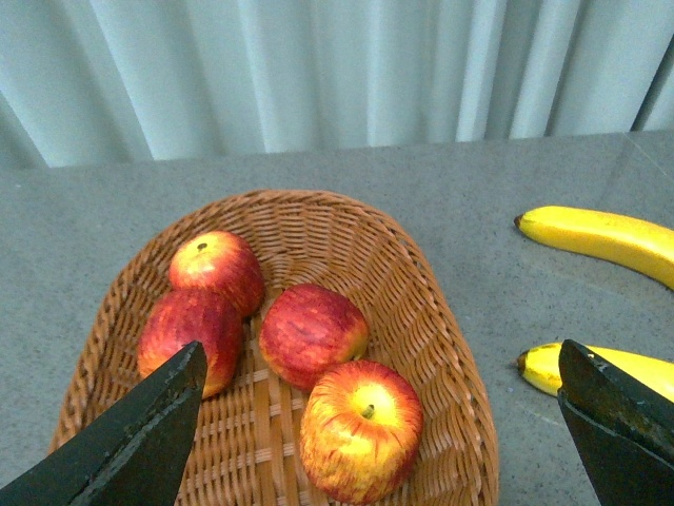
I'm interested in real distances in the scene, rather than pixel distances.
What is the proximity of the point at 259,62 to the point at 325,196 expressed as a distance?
230mm

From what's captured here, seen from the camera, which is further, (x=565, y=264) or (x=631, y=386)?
(x=565, y=264)

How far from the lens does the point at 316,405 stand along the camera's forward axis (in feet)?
0.73

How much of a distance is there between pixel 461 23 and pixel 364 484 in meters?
0.51

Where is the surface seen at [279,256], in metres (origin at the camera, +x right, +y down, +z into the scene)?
(-0.054, -0.003, 0.400)

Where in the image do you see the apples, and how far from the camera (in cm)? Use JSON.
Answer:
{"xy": [360, 427], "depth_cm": 21.3}

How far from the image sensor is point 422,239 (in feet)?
1.40

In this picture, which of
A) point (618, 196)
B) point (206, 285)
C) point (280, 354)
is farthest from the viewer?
point (618, 196)

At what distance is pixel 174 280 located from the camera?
310 mm

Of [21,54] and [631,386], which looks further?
[21,54]

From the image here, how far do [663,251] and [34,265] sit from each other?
60.1 cm

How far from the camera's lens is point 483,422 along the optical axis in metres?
0.22

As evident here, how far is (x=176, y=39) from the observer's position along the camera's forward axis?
500 mm

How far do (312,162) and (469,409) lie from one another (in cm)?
40.2

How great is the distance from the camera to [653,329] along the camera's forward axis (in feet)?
1.10

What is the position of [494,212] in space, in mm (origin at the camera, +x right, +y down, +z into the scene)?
(171, -51, 454)

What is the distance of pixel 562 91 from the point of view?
1.837ft

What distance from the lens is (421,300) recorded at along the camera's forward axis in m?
0.29
